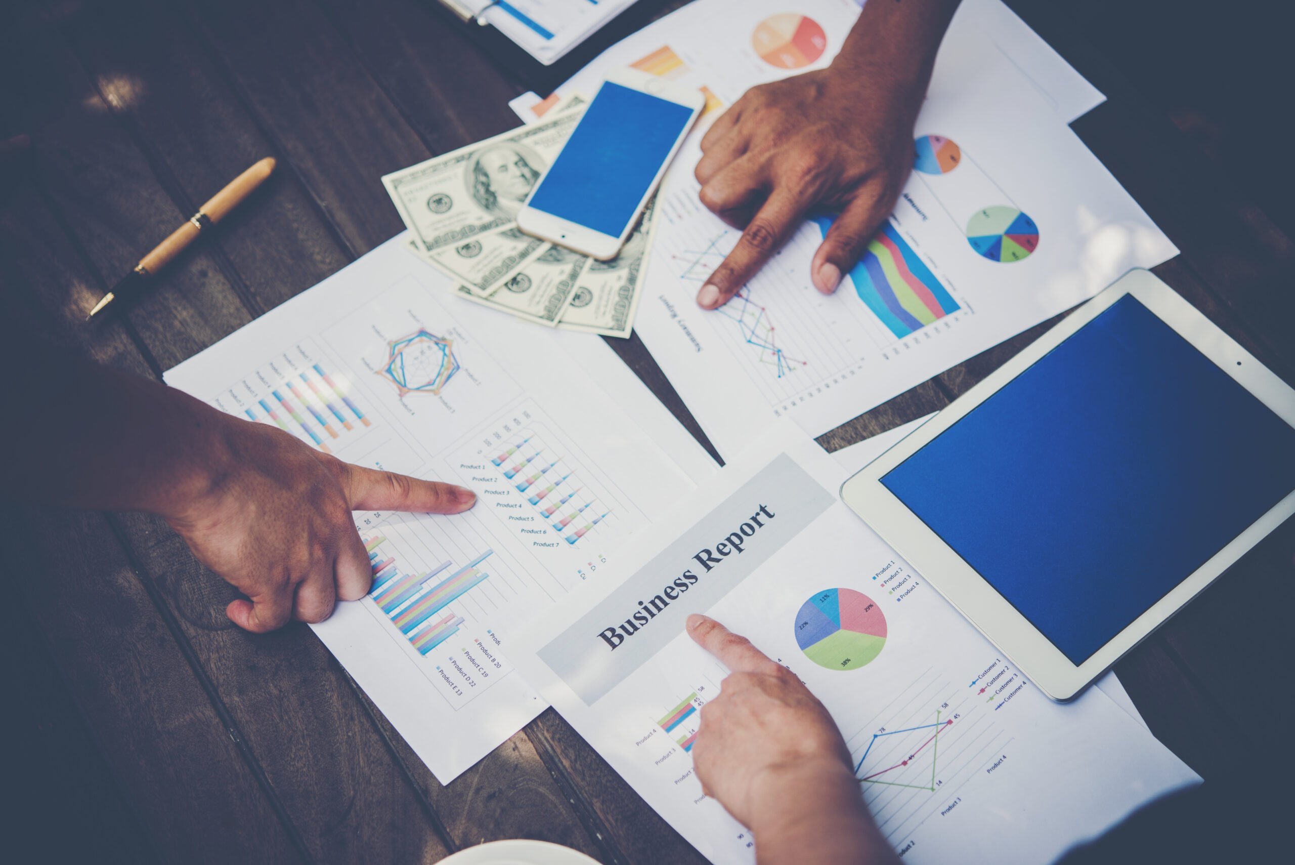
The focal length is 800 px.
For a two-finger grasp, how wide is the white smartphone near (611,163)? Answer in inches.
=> The white smartphone near (611,163): about 2.4 in.
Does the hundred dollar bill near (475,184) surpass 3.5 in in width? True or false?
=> false
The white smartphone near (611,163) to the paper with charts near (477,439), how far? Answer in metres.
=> Approximately 0.188 m.
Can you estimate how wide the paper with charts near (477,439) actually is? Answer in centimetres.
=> About 22.5 cm across.
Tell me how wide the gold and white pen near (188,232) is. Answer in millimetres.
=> Close to 11 mm.
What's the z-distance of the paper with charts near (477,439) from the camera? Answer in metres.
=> It's roughly 0.450 m from the lens.
